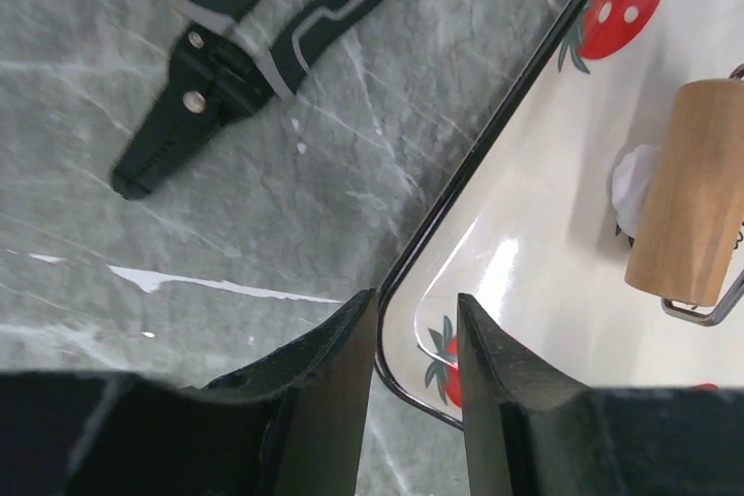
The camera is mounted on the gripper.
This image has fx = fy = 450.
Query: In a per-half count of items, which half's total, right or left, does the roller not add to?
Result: left
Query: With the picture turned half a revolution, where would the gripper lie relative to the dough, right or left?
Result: right
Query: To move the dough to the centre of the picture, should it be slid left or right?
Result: left
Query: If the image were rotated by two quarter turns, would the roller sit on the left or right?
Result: left
